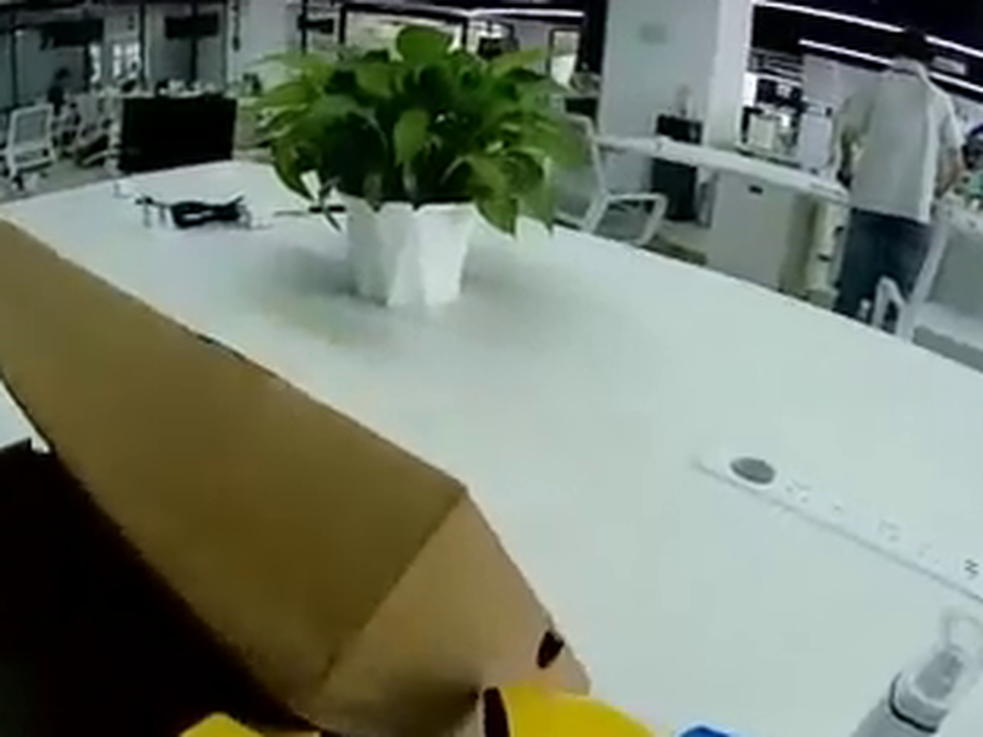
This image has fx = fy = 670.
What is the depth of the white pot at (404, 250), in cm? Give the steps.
Real size ≈ 13.4 cm
Edge pixels: (351, 252), (464, 258)
Apparent size = √((464 − 351)² + (258 − 252)²) = 113 px
Depth = focal length × real size / apparent size = 670 × 13.4 / 113 = 79.5 cm
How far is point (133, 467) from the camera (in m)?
0.108
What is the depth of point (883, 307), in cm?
184.2
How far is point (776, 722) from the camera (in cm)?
28.2
